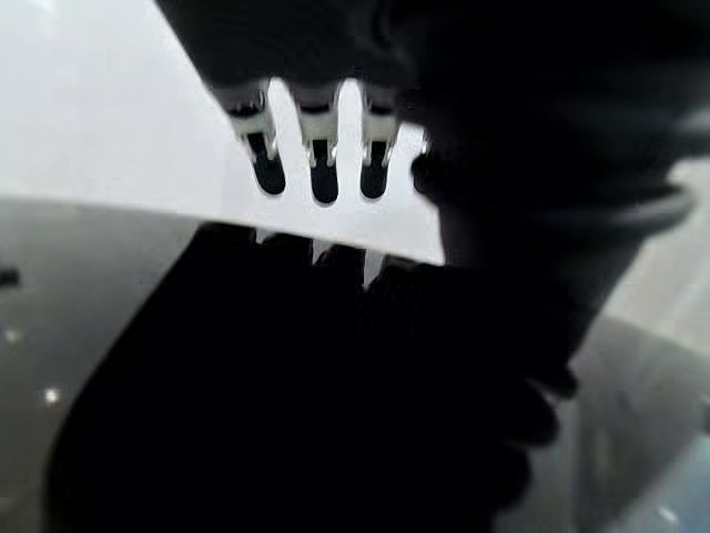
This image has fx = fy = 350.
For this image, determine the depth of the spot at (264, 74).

about 13.2 centimetres

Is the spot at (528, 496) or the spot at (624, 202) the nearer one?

the spot at (624, 202)

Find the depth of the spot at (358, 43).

about 10.4 centimetres

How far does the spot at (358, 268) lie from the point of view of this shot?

about 8.6 centimetres

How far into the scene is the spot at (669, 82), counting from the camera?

about 7.4 centimetres

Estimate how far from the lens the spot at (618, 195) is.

about 10.1 centimetres

